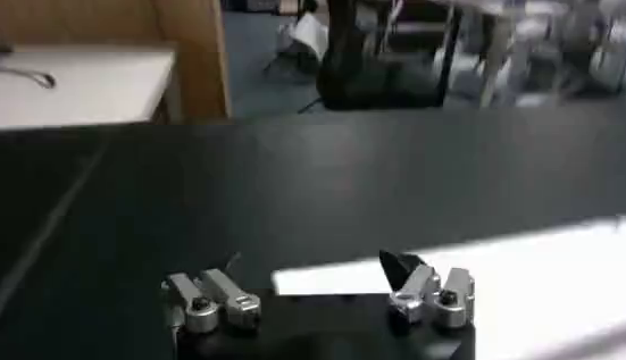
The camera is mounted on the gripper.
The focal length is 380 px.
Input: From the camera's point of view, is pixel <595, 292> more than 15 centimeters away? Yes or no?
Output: Yes
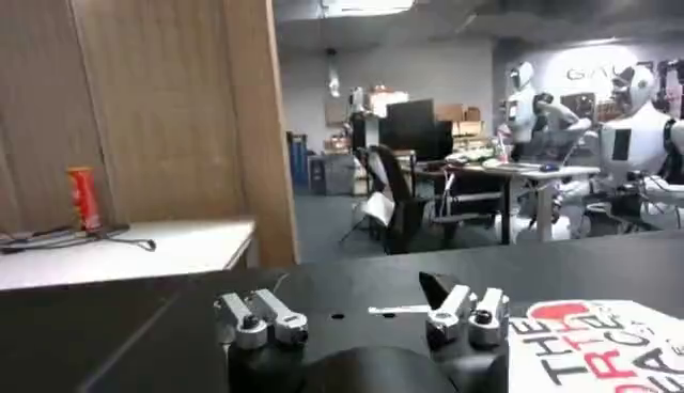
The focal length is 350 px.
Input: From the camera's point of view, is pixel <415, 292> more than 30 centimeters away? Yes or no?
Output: Yes
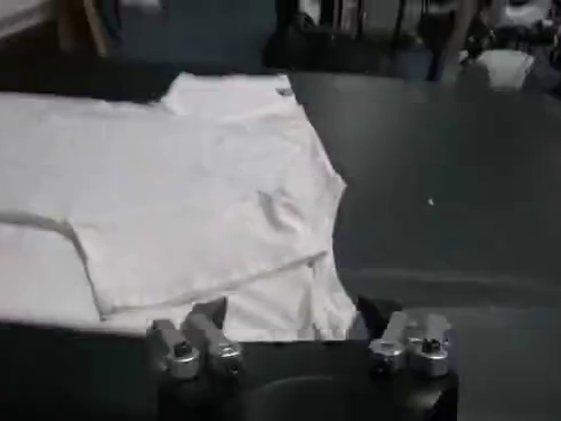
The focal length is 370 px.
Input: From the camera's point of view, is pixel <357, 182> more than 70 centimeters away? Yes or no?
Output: No
